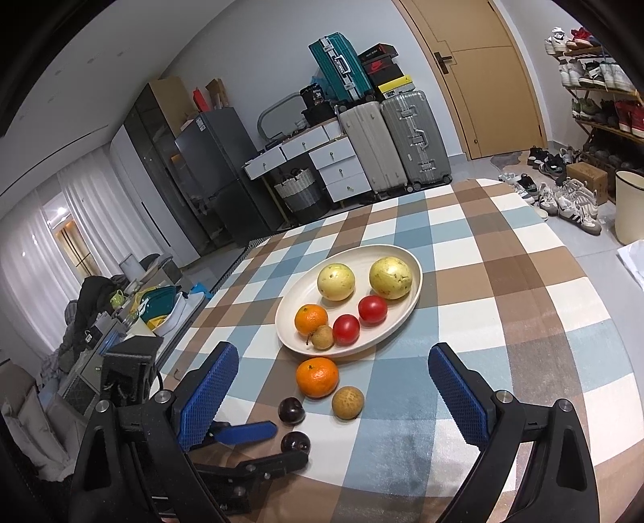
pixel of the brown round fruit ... 347,402
